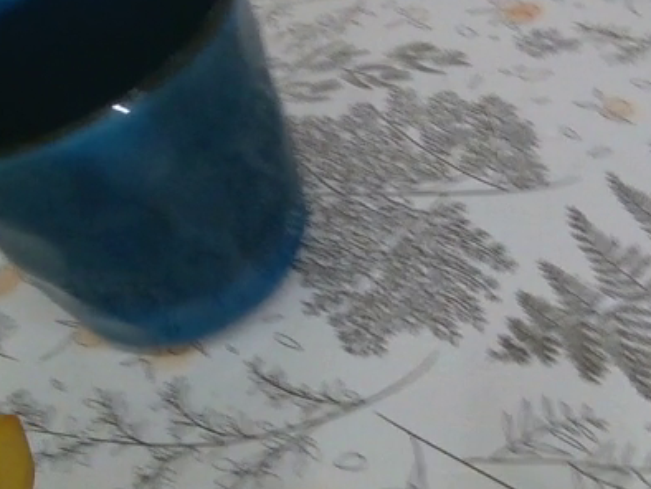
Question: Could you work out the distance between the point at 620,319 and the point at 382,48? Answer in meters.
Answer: ~0.144 meters

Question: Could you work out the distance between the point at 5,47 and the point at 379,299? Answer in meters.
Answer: ~0.126 meters

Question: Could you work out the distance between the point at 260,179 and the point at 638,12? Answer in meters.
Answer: ~0.169 meters

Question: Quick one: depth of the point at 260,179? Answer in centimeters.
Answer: Its depth is about 16.0 centimeters.

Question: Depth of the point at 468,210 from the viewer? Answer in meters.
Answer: Roughly 0.197 meters from the viewpoint.

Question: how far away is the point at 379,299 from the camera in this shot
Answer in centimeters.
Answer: Approximately 18.5 centimeters.

